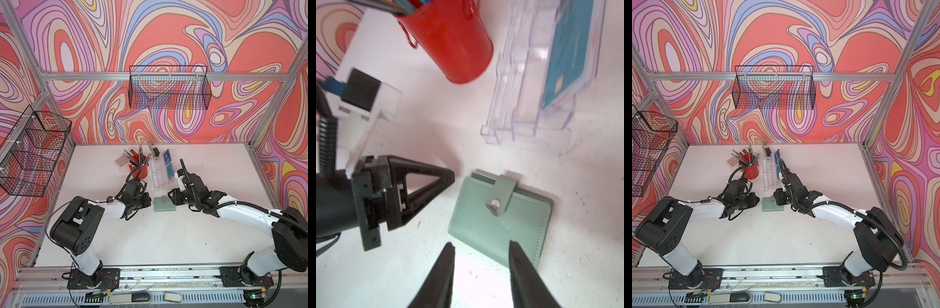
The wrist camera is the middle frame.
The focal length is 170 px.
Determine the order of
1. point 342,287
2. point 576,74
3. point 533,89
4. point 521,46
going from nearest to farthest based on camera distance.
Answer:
point 576,74
point 533,89
point 521,46
point 342,287

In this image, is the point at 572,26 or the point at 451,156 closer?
the point at 572,26

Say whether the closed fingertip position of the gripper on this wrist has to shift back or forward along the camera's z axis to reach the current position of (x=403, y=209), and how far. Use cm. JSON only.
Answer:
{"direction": "forward", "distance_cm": 9.2}

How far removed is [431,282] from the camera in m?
0.07

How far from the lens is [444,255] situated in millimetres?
82

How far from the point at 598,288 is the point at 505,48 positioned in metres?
0.29

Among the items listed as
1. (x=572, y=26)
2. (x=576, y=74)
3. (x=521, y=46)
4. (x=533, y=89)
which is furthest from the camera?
(x=521, y=46)

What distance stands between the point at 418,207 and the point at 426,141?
0.12m

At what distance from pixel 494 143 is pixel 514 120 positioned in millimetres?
38

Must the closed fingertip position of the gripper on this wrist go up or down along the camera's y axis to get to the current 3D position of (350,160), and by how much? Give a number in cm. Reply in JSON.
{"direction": "up", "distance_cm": 4.5}

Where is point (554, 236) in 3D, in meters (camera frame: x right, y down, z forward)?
(0.088, 0.081, 0.174)

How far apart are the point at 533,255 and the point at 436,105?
247 mm

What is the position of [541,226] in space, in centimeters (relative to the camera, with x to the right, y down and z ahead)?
(7.1, 6.7, 16.7)

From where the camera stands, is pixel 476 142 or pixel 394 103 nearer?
pixel 394 103

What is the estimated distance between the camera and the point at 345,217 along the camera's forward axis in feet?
0.52

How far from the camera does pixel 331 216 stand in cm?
15.5

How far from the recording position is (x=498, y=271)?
191 mm

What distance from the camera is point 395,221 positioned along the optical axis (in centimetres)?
17.7

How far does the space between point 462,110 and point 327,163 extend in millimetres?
178

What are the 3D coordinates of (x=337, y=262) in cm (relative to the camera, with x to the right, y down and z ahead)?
(-22.6, 17.4, 30.7)

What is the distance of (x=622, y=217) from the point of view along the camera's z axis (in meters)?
0.15

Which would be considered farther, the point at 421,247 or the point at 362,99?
the point at 421,247

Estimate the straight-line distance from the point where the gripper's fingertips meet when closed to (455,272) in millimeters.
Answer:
147

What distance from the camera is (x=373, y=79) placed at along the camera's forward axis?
168mm

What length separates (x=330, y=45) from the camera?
515 mm

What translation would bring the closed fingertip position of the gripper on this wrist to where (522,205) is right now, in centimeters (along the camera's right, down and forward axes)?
(5.1, 0.1, 8.4)

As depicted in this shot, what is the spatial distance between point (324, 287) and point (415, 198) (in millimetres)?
260
